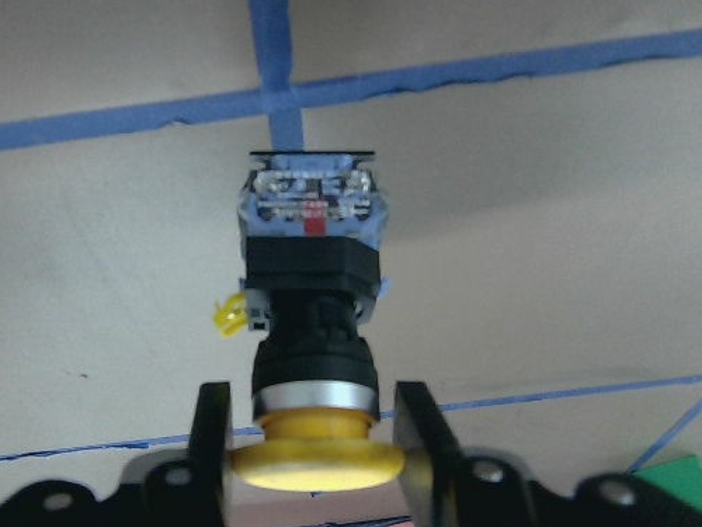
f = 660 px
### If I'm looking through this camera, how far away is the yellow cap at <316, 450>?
0.133m

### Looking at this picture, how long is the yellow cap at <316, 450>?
0.034m

